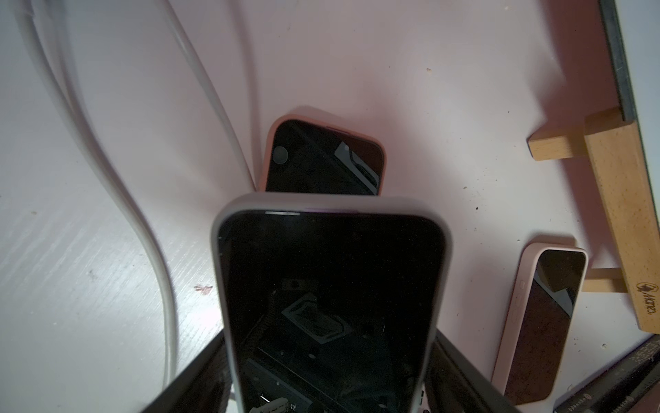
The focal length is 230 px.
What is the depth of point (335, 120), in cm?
14.7
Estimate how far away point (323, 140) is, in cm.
13.2
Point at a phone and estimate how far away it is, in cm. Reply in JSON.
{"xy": [319, 158], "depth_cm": 13.3}
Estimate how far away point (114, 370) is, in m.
0.131
